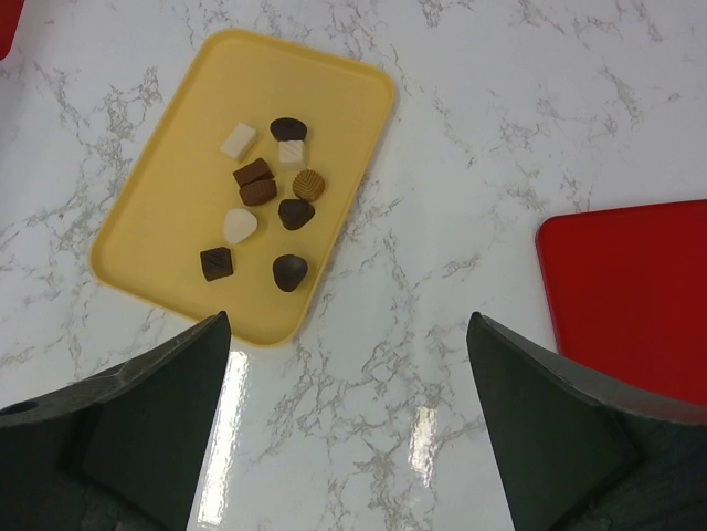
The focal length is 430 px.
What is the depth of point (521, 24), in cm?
46.7
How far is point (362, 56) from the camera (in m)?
0.467
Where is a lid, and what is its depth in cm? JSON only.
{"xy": [630, 288], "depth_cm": 37.9}
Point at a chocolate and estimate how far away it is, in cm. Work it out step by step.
Pixel: (265, 189)
Edges: (240, 197), (276, 189)
Apparent size = √((276 - 240)² + (197 - 189)²) = 37 px
Physical size ≈ 3.5 cm
Distance from the camera = focal length · physical size / apparent size = 430 · 3.5 / 37 = 40.7 cm
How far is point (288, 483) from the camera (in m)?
0.361
